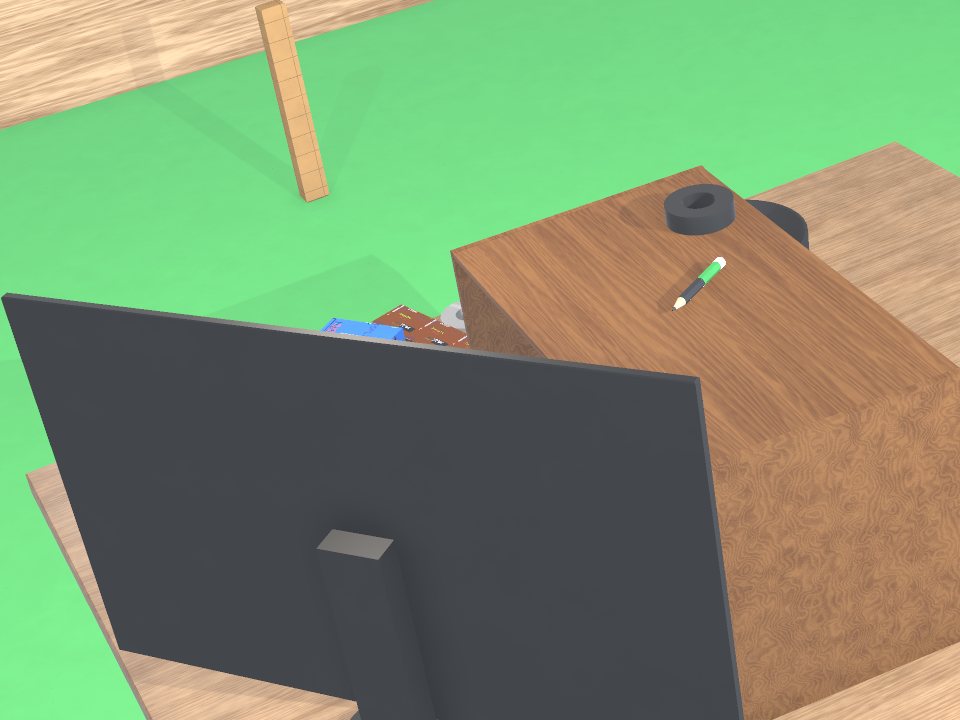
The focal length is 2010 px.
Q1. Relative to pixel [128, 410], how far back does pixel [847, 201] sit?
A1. The gap is 0.85 m.

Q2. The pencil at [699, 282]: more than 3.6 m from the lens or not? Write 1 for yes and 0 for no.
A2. 0

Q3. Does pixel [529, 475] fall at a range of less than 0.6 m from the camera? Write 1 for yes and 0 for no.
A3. 0

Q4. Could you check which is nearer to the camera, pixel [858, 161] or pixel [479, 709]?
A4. Pixel [479, 709] is nearer the lens.

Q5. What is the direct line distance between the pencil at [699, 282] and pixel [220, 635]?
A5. About 0.52 m apart.

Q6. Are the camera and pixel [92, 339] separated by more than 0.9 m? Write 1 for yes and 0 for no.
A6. 1

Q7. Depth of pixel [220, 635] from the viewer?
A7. Maybe 1.69 m.

